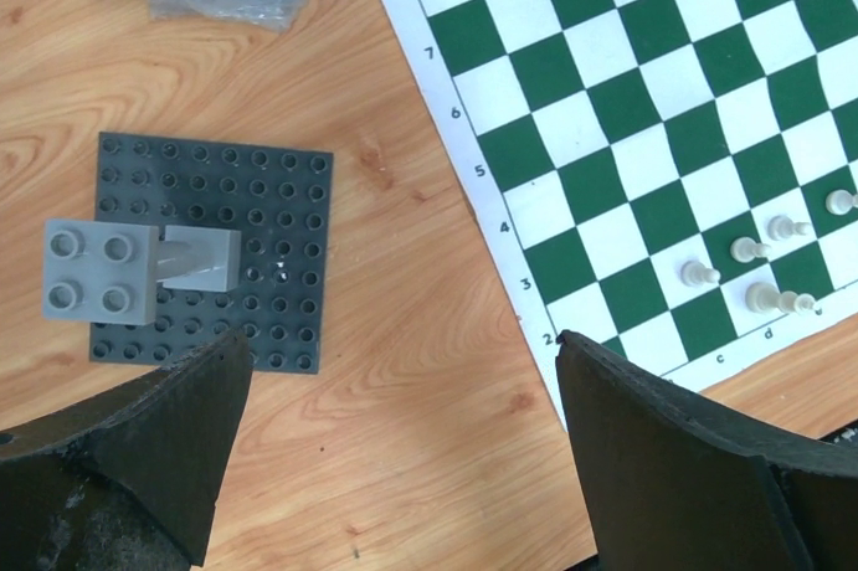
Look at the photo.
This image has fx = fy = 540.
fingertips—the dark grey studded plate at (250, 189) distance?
Roughly 18.2 centimetres.
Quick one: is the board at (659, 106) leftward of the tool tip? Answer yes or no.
No.
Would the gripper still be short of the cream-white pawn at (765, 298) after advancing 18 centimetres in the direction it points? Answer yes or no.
No.
